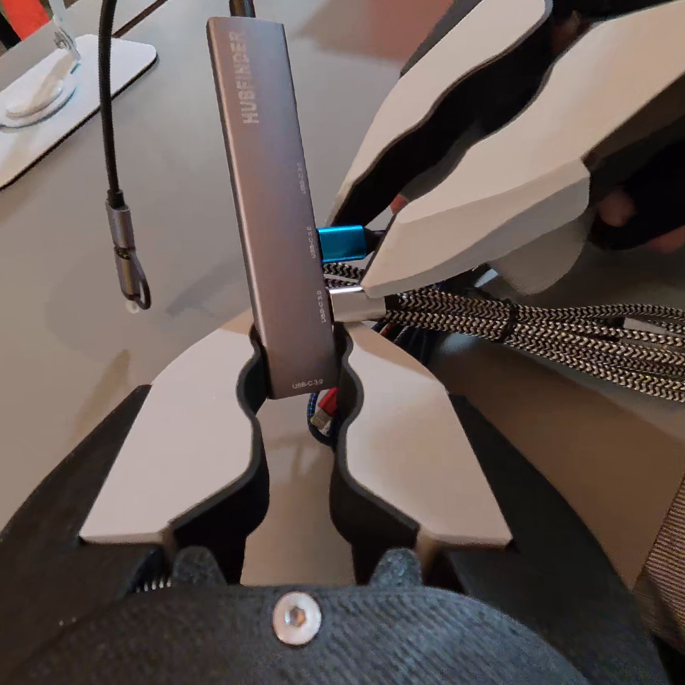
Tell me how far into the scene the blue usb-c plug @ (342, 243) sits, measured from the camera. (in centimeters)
Around 11.9 cm.
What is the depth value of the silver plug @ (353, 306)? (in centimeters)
Around 11.8 cm.
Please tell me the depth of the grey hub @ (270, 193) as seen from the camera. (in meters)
Around 0.108 m.
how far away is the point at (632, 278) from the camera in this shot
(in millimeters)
Around 194 mm.
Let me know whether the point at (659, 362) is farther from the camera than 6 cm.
Yep.
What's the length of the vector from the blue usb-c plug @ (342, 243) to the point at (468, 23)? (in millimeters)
Around 76 mm.
